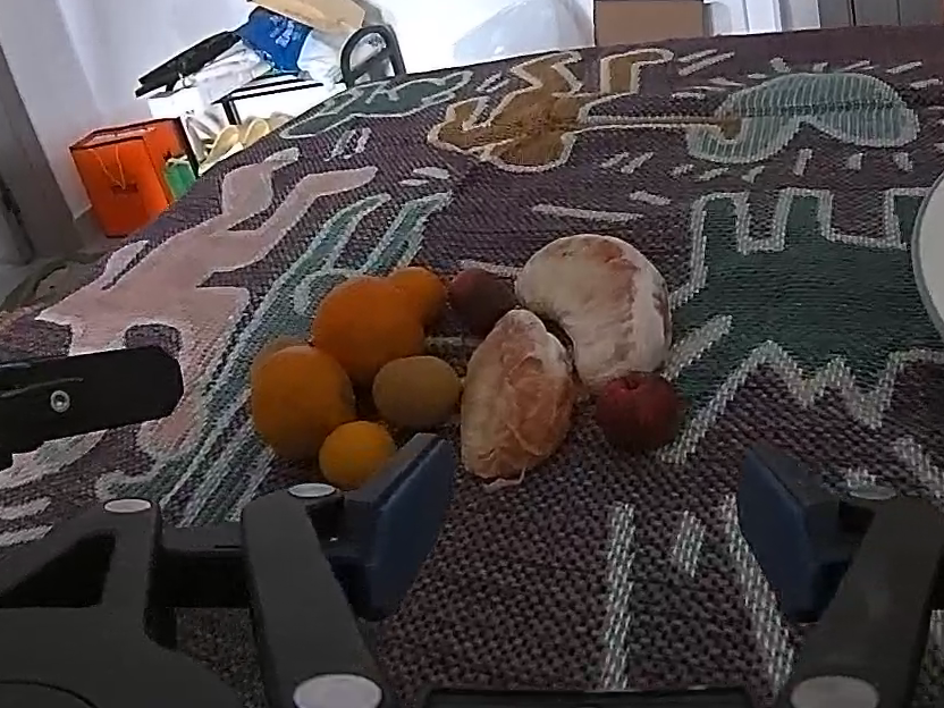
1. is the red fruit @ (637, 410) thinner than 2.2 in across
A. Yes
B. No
A
